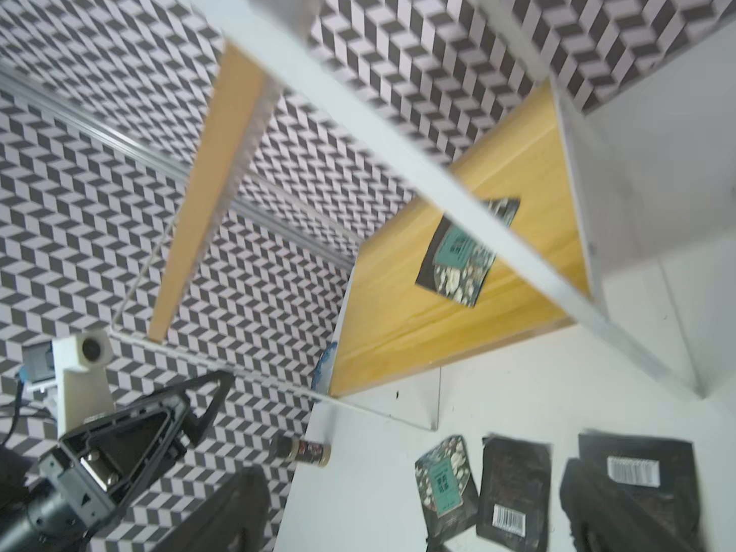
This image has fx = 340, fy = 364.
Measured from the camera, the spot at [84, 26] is 0.568 metres away.
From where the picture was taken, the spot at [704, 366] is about 0.231 metres away.
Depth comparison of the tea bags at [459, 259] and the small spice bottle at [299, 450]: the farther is the small spice bottle.
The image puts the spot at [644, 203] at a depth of 0.315 metres.
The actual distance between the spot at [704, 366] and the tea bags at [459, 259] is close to 0.193 metres.
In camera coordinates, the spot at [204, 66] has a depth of 0.572 metres.
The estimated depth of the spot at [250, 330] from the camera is 0.816 metres.
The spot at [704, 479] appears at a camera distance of 0.209 metres.
